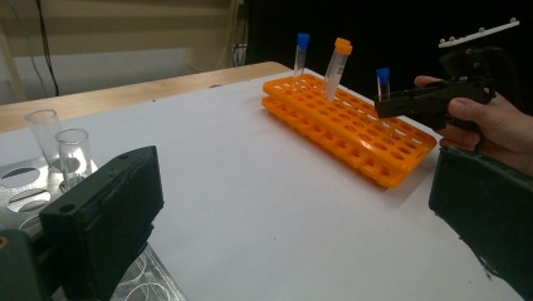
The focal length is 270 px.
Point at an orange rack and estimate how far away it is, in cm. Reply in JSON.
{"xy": [382, 147], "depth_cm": 34.3}
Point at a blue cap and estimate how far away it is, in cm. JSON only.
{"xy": [302, 35], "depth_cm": 38.2}
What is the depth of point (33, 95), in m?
1.310
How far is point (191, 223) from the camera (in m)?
0.252
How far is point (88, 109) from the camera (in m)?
0.398
